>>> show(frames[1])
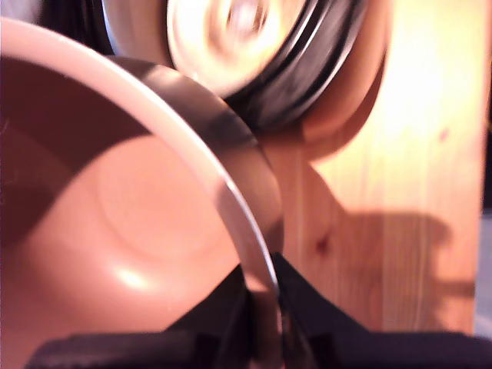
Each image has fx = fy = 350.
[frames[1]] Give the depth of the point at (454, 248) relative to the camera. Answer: approximately 34.3 cm
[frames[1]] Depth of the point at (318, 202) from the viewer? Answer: approximately 39.1 cm
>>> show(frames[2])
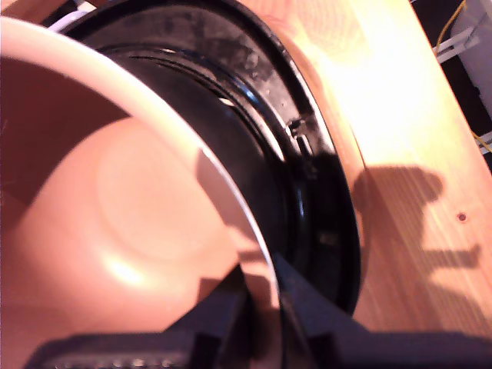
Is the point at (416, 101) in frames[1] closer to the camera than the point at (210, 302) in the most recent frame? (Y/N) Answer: N
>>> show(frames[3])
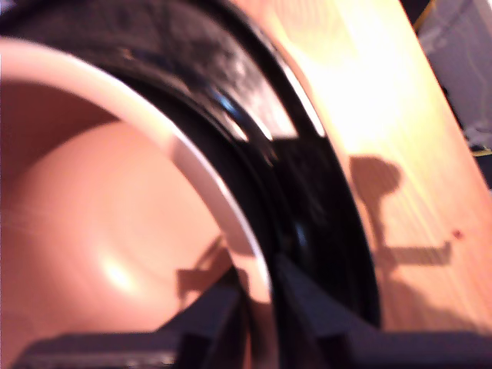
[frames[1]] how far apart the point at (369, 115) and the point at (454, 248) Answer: approximately 15.7 cm
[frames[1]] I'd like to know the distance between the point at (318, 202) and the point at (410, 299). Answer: approximately 13.5 cm
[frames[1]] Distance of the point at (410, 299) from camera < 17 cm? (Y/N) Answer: N
